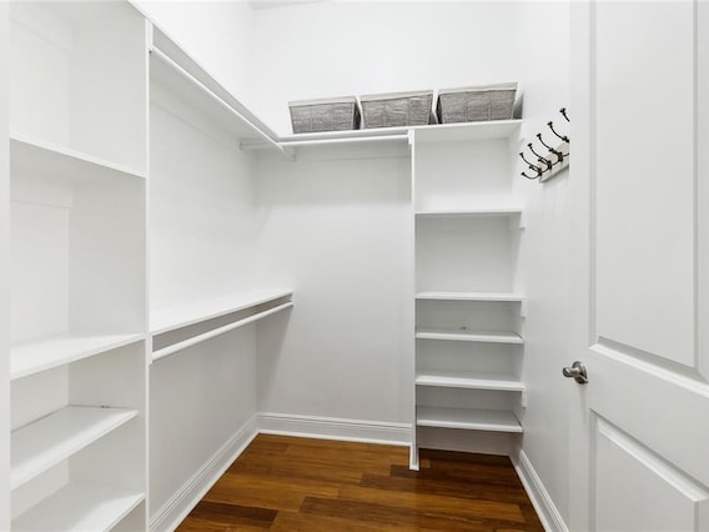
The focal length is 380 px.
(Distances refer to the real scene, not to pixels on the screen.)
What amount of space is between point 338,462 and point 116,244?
1.78m

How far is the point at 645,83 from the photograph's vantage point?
0.81m

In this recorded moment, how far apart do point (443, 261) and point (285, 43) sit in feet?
6.09

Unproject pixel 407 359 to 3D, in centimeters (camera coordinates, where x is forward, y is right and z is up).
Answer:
(253, 34, -61)

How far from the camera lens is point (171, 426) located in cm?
176

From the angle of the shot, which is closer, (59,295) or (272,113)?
(59,295)

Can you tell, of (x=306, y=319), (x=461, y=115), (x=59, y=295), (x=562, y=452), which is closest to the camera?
(x=59, y=295)

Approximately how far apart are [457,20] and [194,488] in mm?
3099

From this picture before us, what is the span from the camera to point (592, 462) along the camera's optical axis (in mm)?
1043

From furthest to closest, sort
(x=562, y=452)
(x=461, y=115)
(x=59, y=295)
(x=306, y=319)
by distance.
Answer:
(x=306, y=319) → (x=461, y=115) → (x=562, y=452) → (x=59, y=295)

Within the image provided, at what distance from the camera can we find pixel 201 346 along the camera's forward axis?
200 centimetres

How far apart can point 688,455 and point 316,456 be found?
2007 mm

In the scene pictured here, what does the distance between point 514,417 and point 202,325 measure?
190cm

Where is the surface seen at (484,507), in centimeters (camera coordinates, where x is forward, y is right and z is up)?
(191, 64, -118)

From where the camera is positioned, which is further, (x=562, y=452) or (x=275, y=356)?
(x=275, y=356)

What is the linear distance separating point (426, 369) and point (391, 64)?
2013 millimetres

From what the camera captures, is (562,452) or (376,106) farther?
(376,106)

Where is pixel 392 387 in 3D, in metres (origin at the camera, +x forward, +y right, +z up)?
(2.55, 0.25, -0.80)

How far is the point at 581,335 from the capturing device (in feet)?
3.58

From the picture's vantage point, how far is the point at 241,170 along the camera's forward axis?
8.08ft

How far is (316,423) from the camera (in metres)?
2.61

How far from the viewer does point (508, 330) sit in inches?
96.6

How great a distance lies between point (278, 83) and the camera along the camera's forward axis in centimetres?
267
